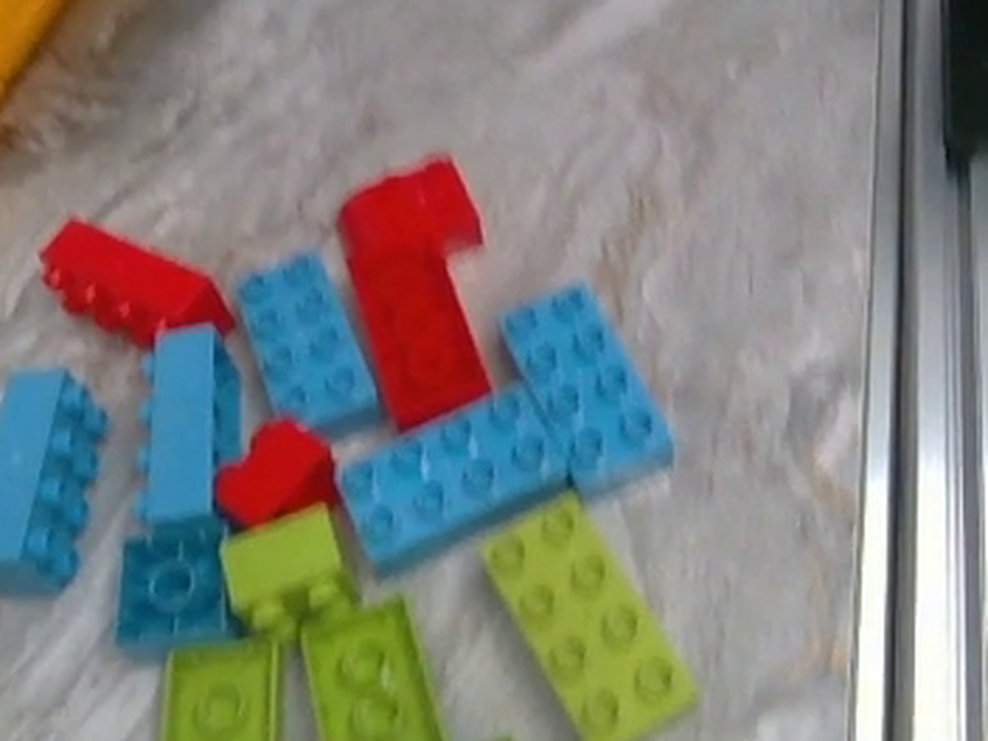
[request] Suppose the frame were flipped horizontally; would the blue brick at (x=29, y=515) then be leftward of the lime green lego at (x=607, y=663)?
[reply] No
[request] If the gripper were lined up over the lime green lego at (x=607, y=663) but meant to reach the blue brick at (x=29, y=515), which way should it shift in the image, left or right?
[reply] Left
